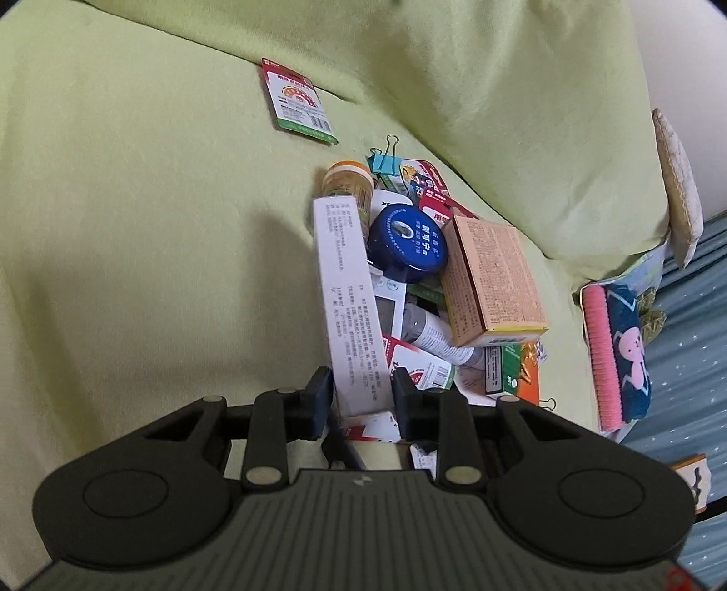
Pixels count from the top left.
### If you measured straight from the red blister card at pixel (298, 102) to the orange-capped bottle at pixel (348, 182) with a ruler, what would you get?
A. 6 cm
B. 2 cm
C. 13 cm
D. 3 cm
C

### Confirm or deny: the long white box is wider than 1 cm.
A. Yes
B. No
A

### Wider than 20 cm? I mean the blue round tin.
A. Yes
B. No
B

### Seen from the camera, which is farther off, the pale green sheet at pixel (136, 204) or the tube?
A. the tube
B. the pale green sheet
A

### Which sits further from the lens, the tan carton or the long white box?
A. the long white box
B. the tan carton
B

